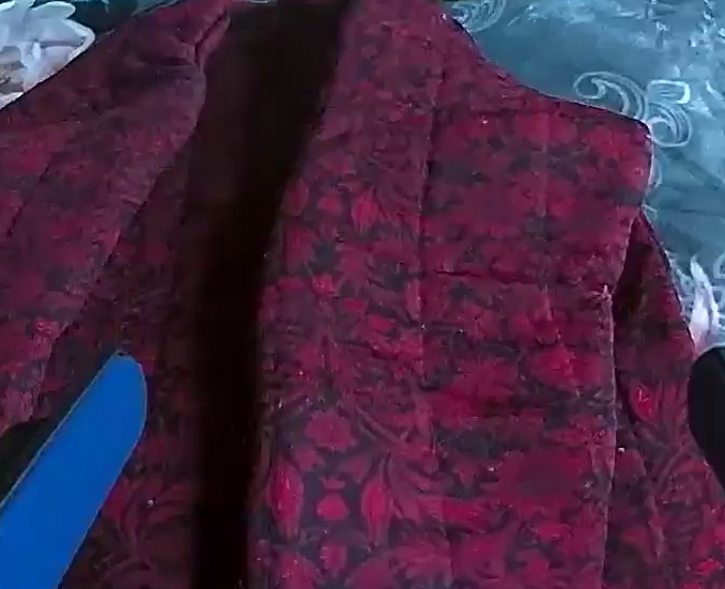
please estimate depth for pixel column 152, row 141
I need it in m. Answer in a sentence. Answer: From where the picture was taken, pixel column 152, row 141 is about 0.284 m away.
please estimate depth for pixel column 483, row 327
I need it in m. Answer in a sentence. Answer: From where the picture was taken, pixel column 483, row 327 is about 0.237 m away.
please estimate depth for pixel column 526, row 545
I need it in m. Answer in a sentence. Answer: From where the picture was taken, pixel column 526, row 545 is about 0.184 m away.
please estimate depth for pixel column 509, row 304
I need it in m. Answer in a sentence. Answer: From where the picture was taken, pixel column 509, row 304 is about 0.244 m away.
